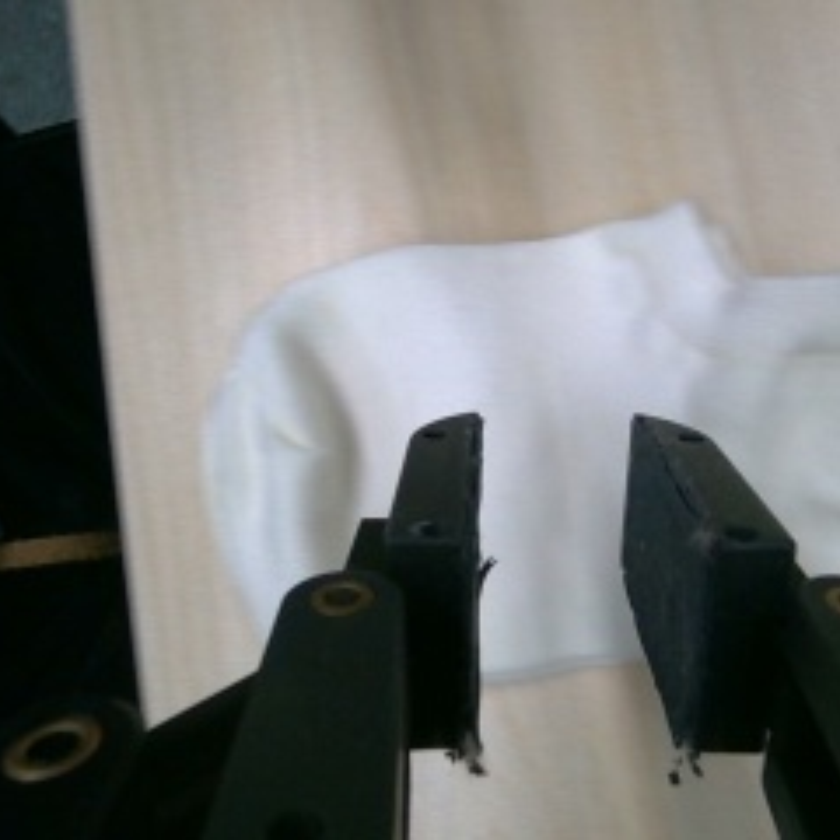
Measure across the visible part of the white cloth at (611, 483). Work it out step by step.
True size ≈ 8.9 cm
Edges: (596, 230), (622, 660)
Size in pixels = √((622 - 596)² + (660 - 230)²) = 431 px
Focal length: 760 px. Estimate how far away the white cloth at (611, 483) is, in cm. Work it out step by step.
Distance = focal length × true size / size in pixels = 760 × 8.9 / 431 = 15.7 cm
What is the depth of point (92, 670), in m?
0.276
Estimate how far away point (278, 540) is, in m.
0.164
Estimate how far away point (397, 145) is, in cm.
17.4
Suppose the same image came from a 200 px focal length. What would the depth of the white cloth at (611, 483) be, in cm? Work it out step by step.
Distance = focal length × true size / size in pixels = 200 × 8.9 / 431 = 4.1 cm
